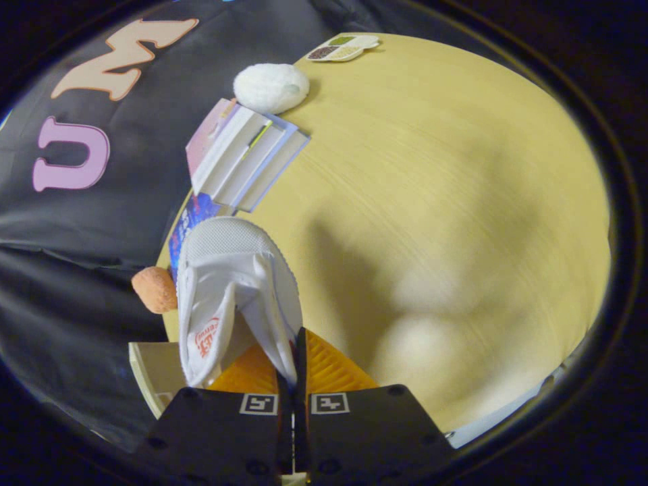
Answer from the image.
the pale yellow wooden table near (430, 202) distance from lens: 0.195 m
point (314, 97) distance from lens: 0.319 m
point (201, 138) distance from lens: 0.343 m
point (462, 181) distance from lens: 0.179 m
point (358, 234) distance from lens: 0.233 m
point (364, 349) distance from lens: 0.198 m
